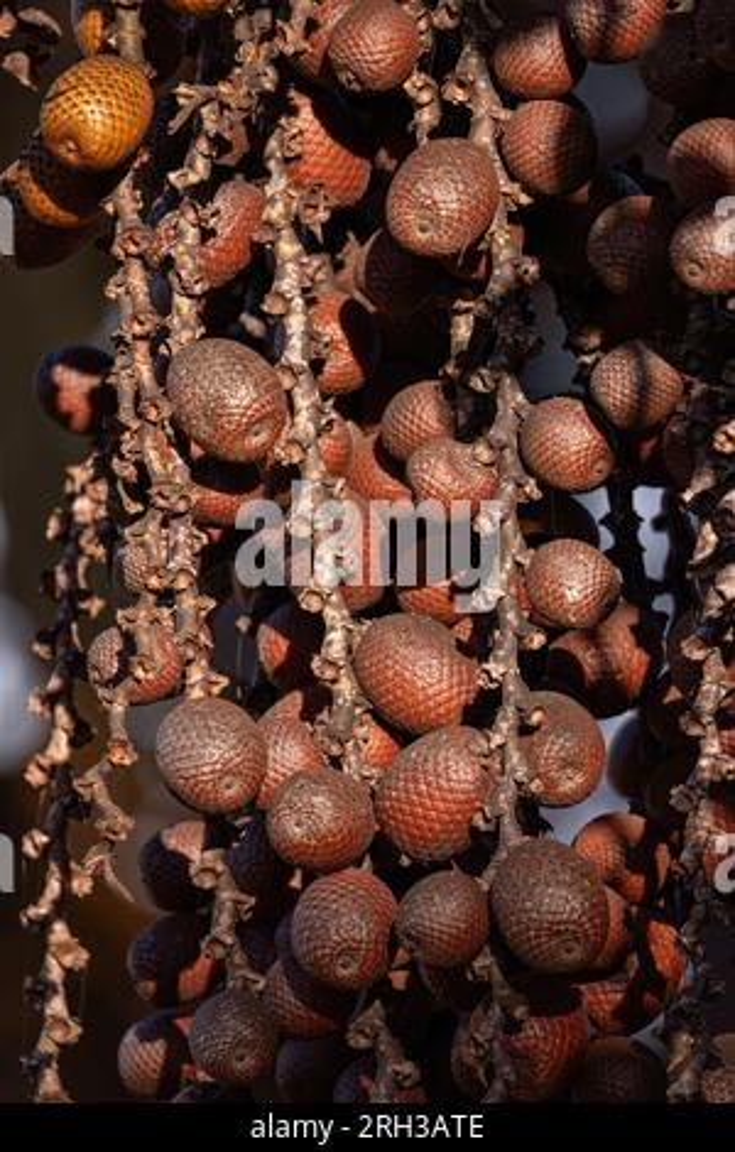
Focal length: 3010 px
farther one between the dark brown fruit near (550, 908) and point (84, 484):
point (84, 484)
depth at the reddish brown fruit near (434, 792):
1061 mm
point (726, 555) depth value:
1051 mm
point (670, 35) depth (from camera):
1139 mm
